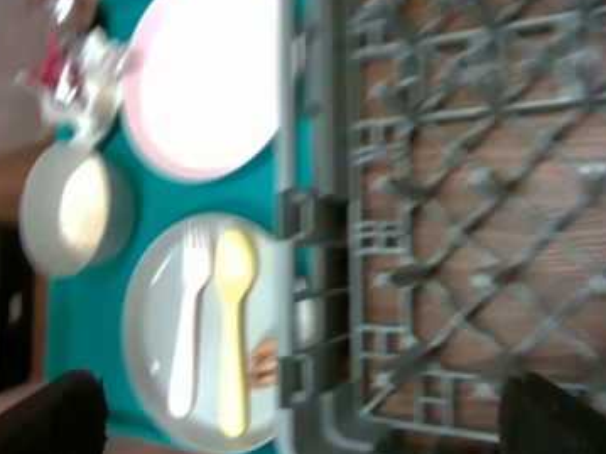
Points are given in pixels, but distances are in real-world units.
* **distance between the spot at pixel x=568, y=159 and the spot at pixel x=237, y=308:** 10.3 inches.
* **shallower of the spot at pixel x=46, y=46 and the spot at pixel x=407, y=26:** The spot at pixel x=407, y=26.
* **the spot at pixel x=568, y=159 camera distance:** 13.0 inches.
* **the spot at pixel x=488, y=142 camera depth:** 13.9 inches.
* **depth reading for the spot at pixel x=264, y=250:** 17.0 inches.
* **viewer distance to the spot at pixel x=237, y=308:** 17.3 inches.
* **range to the spot at pixel x=245, y=247:** 17.1 inches.
